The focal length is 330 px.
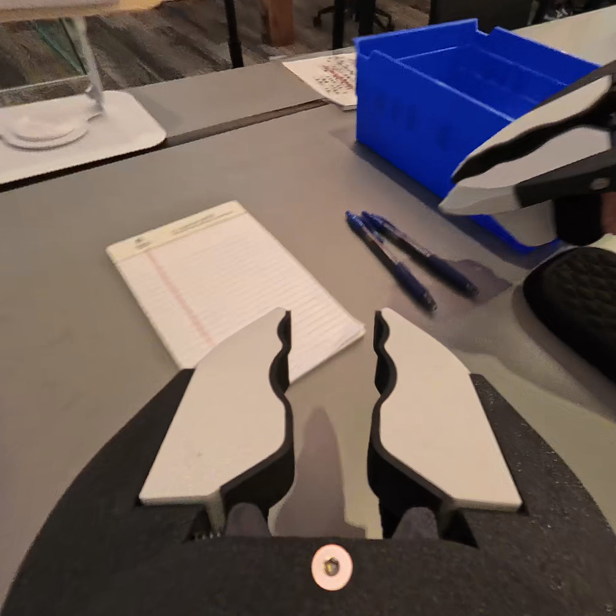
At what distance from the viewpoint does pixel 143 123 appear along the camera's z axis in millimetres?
457

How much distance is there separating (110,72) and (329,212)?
276.5 cm

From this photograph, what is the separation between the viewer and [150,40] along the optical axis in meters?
2.77

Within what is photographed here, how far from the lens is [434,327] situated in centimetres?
26.7

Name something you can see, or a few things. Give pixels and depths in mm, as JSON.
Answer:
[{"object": "blue plastic bin", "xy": [454, 106], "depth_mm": 311}, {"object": "white tray", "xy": [45, 145], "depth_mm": 410}, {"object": "white lined notepad", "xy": [230, 283], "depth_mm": 294}]

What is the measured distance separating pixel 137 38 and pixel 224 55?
705mm

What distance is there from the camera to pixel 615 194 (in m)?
0.16

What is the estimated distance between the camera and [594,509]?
54mm

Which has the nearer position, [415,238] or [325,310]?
[325,310]

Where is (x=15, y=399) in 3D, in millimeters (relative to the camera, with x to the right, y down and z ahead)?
(-187, 61, 230)

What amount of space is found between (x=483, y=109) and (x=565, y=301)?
178mm

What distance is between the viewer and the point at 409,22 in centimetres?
331.1

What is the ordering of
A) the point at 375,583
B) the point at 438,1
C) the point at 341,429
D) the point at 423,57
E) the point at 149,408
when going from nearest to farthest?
the point at 375,583 < the point at 149,408 < the point at 341,429 < the point at 423,57 < the point at 438,1

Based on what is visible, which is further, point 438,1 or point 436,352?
point 438,1

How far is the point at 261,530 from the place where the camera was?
5.5cm

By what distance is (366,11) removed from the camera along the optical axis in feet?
7.09

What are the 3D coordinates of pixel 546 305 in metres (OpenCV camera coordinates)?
(0.203, -0.001, 0.266)

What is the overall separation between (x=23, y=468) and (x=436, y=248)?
0.35m
